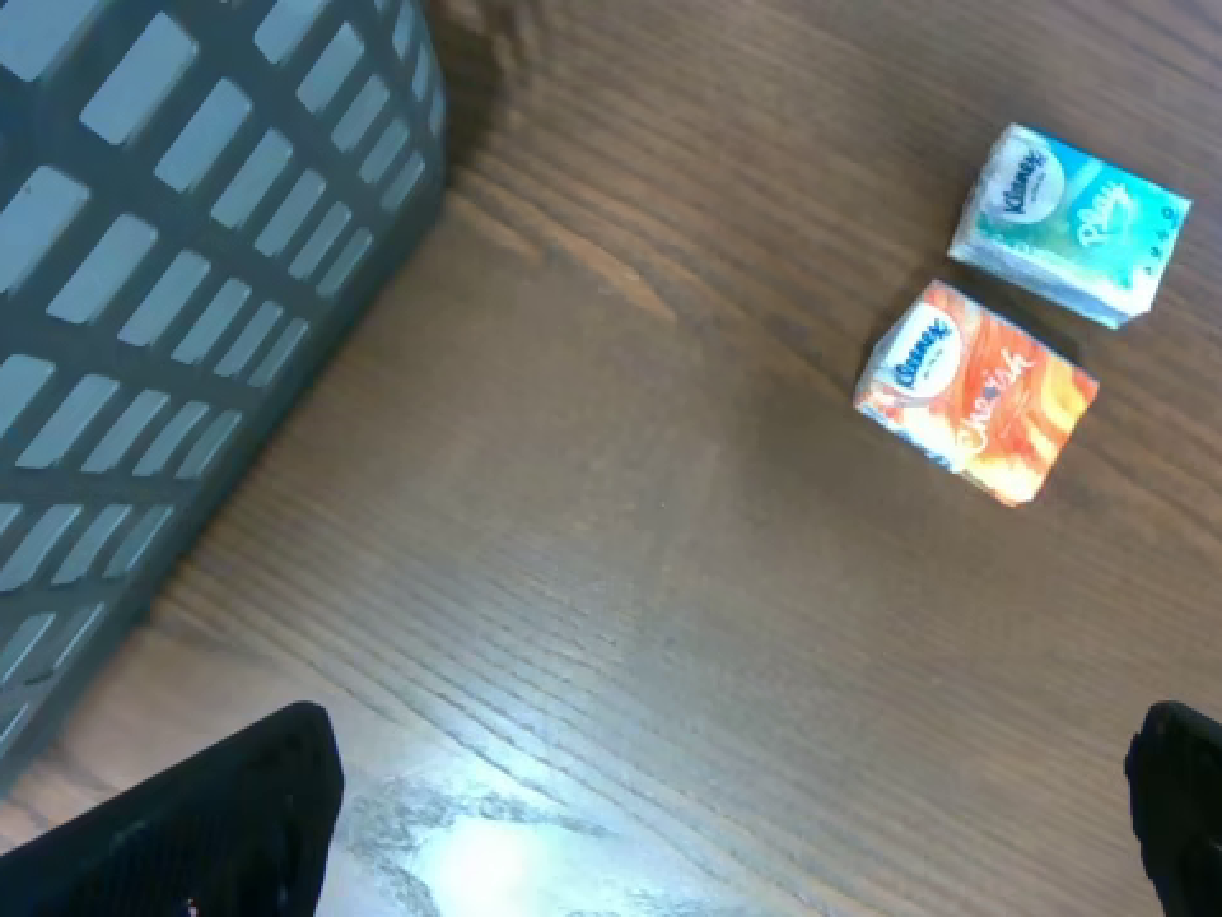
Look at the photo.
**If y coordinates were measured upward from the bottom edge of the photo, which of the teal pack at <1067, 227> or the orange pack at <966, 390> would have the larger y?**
the teal pack

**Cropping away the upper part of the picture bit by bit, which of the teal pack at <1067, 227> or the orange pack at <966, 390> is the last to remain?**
the orange pack

